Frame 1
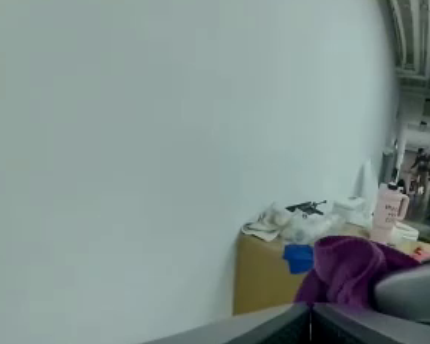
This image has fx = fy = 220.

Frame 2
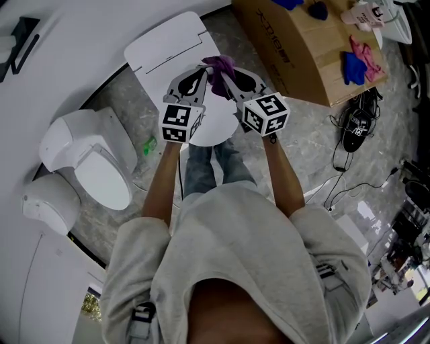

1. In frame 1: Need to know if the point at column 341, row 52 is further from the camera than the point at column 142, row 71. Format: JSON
{"answer": true}
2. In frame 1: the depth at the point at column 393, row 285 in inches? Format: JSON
{"answer_in": 3}
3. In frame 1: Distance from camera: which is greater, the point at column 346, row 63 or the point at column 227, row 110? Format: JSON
{"answer": "point at column 346, row 63"}
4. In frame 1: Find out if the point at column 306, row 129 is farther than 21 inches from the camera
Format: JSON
{"answer": true}
